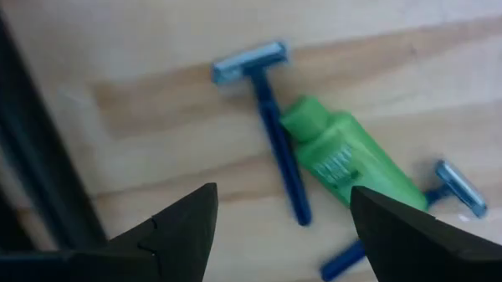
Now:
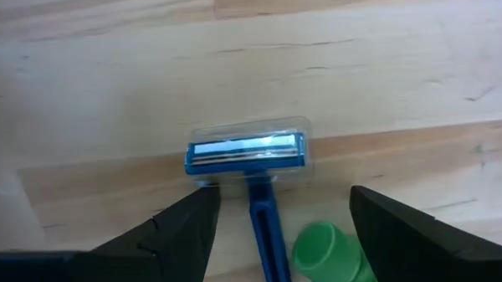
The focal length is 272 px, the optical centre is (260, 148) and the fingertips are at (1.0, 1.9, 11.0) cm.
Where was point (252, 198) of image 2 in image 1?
[259, 98]
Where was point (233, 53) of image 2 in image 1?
out of view
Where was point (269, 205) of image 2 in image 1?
[272, 105]
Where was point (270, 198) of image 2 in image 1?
[272, 98]
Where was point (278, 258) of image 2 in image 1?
[282, 142]
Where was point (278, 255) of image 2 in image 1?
[282, 141]
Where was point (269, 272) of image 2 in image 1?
[278, 153]
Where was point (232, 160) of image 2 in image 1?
[240, 65]
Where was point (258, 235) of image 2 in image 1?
[267, 129]
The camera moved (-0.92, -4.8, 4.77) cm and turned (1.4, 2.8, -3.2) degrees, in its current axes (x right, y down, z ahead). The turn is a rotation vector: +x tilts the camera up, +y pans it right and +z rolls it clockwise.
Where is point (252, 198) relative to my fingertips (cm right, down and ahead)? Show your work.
Match in image 1: (259, 98)
Lens distortion: small
Corrected for the turn = (259, 98) rotated by (-1.4, -2.8, 3.2) degrees = (248, 104)
Shift in y = 104 - 198 = -94 px
Pixels from centre = 104 - 148 = -44 px
Depth = (focal length * move down - pixels from centre * move ahead) / shift = (272 * (-4.8) - (-44) * 4.77) / (-94) = (-1305.6 - (-209.88)) / (-94) = -1095.72 / (-94) = 11.7 cm
Right of the camera = (x - centre x) * depth / focal length = (252 - 260) * 11.7 / 272 = -0.3 cm
Down from the camera = (y - centre y) * depth / focal length = (198 - 148) * 11.7 / 272 = 2.2 cm
Offset = (right, down, depth) - fingertips = (-0.3, 2.2, 11.7) - (1.0, 1.9, 11.0) = (-1.3, 0.3, 0.7) cm
Would the fingertips close on that exact spot? maybe
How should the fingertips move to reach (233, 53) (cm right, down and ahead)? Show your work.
Match in image 1: out of view, so can't triangulate
Depth by eye ~ 9.3 cm
Right of the camera = (x - centre x) * depth / focal length = (233 - 260) * 9.3 / 272 = -0.9 cm
Down from the camera = (y - centre y) * depth / focal length = (53 - 148) * 9.3 / 272 = -3.2 cm
Offset = (right, down, depth) - fingertips = (-0.9, -3.2, 9.3) - (1.0, 1.9, 11.0) = (-1.9, -5.1, -1.7) cm
Would the fingertips close on that exact spot? no
